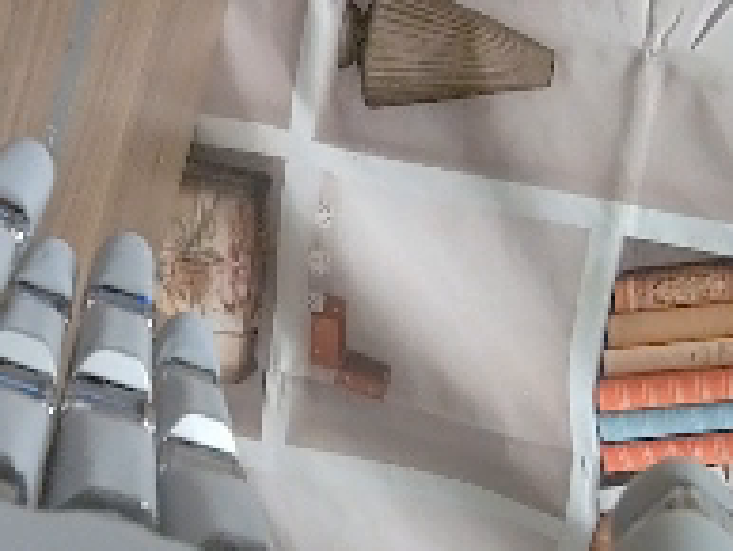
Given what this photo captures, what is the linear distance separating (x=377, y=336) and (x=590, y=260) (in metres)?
0.143

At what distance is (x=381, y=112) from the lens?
569 millimetres

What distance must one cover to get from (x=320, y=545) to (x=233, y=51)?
311 millimetres

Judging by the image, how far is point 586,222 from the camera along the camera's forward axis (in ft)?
1.892

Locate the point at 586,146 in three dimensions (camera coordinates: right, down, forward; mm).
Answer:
(134, -75, 575)

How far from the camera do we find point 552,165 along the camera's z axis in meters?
0.574

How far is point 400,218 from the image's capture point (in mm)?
566

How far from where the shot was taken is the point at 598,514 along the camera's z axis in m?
0.562

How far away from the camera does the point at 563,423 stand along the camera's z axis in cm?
57.0

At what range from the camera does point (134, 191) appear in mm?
430

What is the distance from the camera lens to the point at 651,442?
1.909 feet

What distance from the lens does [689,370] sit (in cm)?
58.8

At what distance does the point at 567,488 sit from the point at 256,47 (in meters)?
0.331

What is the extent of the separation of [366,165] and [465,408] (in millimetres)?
160

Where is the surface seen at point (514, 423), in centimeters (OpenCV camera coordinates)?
(9.0, 8.9, 56.4)

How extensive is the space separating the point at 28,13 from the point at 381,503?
411 millimetres

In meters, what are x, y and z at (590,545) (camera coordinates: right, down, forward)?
(0.137, 0.160, 0.565)

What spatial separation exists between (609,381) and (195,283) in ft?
0.908
